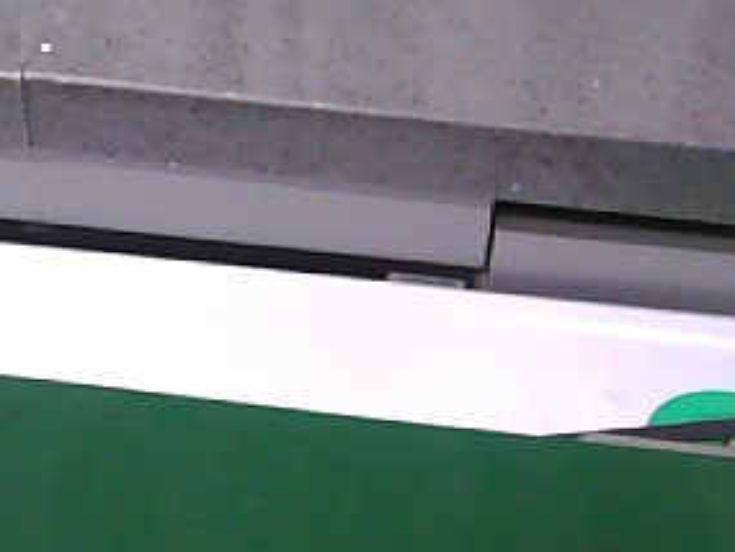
The surface at 290,542 and the surface at 99,334: distance?
about 218 mm

Calculate the distance from the surface at 684,251 to the surface at 60,488.
about 335 mm

How far does the surface at 666,158 lie from the point of view of this shot?
about 564 mm

I'd like the distance from the camera to the surface at 560,429.
about 545 mm

Which is closer: the surface at 290,542, the surface at 143,359?
the surface at 290,542

Check whether the distance from the camera to the surface at 684,251 exceeds 1000 mm. Yes or no?
no

